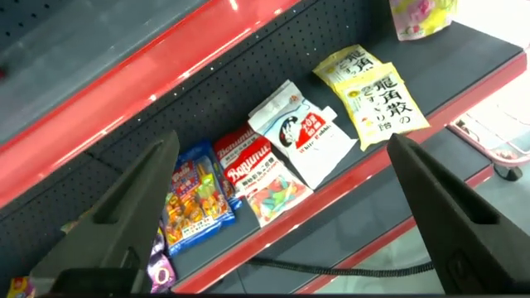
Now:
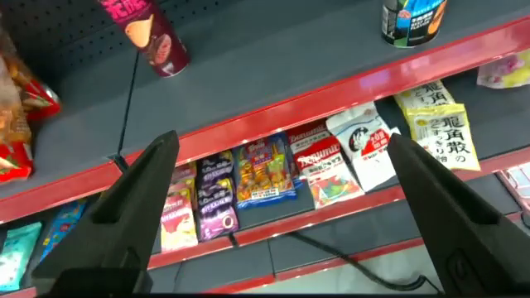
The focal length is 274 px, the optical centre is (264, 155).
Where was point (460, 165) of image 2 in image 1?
[406, 126]
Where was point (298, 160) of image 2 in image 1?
[228, 175]
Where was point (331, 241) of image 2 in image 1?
[309, 257]
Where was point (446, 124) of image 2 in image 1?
[379, 88]
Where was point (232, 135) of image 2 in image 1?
[35, 156]
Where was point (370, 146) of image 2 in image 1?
[304, 134]
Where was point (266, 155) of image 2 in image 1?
[192, 180]
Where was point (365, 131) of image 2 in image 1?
[295, 120]
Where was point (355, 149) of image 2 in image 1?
[288, 143]
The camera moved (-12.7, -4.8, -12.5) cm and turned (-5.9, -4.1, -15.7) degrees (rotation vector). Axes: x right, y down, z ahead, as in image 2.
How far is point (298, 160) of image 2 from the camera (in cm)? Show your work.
In image 1: (228, 175)
Lens distortion: small
With the camera's turn undone = (228, 175) rotated by (5.9, 4.1, 15.7) degrees = (247, 139)
Disparity in x = 247 - 298 = -51 px
Pixels from centre = 247 - 264 = -17 px
Depth = (focal length · move right - pixels from centre · move ahead) / disparity = (274 · (-12.7) - (-17) · (-12.5)) / (-51) = (-3479.8 - 212.5) / (-51) = -3692.3 / (-51) = 72.4 cm
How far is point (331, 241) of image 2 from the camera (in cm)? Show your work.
In image 1: (309, 257)
Lens distortion: small
With the camera's turn undone = (309, 257) rotated by (5.9, 4.1, 15.7) degrees = (302, 238)
Disparity in x = 302 - 331 = -29 px
Pixels from centre = 302 - 264 = 38 px
Depth = (focal length · move right - pixels from centre · move ahead) / disparity = (274 · (-12.7) - 38 · (-12.5)) / (-29) = (-3479.8 - (-475)) / (-29) = -3004.8 / (-29) = 103.6 cm
